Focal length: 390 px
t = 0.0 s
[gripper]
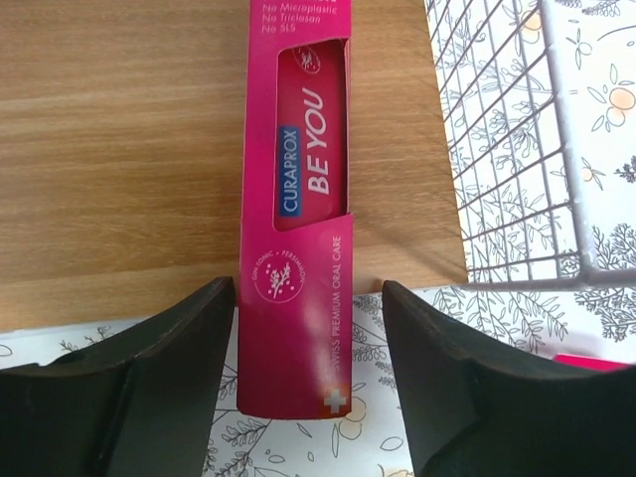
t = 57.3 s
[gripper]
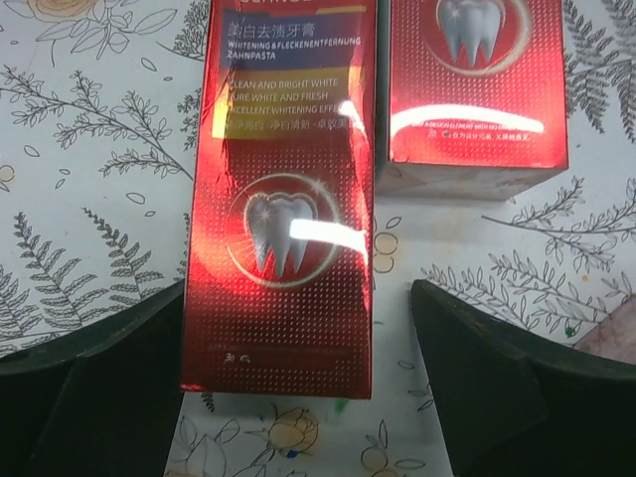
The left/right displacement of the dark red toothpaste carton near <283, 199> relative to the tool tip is 0.007 m left.
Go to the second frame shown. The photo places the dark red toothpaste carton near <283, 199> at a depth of 0.118 m.
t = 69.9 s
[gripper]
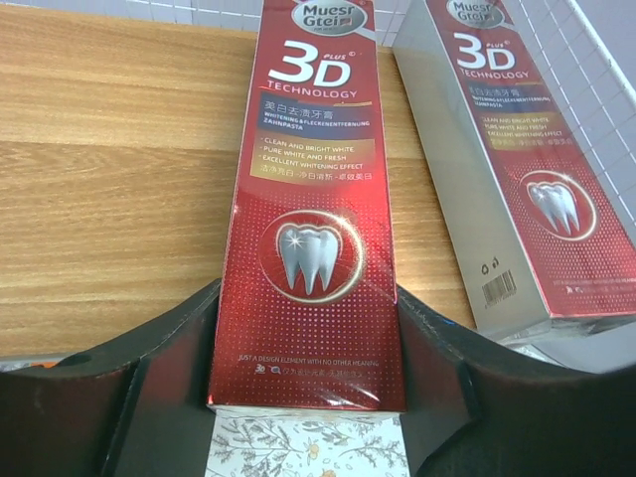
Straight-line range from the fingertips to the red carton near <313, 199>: 0.036 m.
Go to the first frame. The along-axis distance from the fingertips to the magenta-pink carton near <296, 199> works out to 0.015 m.
